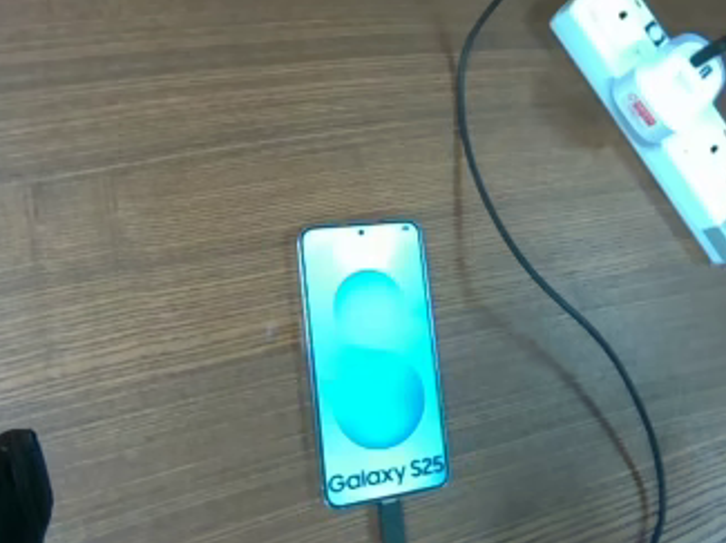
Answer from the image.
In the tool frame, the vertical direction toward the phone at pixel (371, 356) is down.
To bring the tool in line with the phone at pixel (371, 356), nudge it left.
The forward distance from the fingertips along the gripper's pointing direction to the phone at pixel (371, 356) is 9.6 inches.
